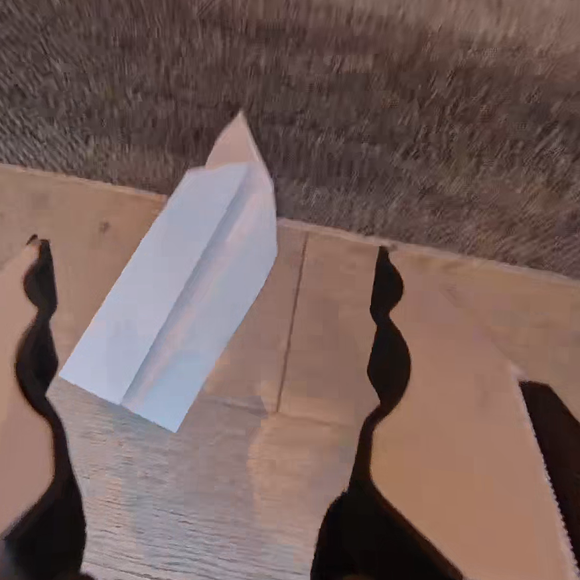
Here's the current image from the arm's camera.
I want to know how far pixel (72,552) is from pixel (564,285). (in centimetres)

53.4 cm

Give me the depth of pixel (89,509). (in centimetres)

41.1 cm

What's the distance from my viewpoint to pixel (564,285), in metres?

0.526 m

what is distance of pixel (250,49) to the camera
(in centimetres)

51.5 cm

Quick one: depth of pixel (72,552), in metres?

0.070 m

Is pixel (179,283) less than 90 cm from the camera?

Yes

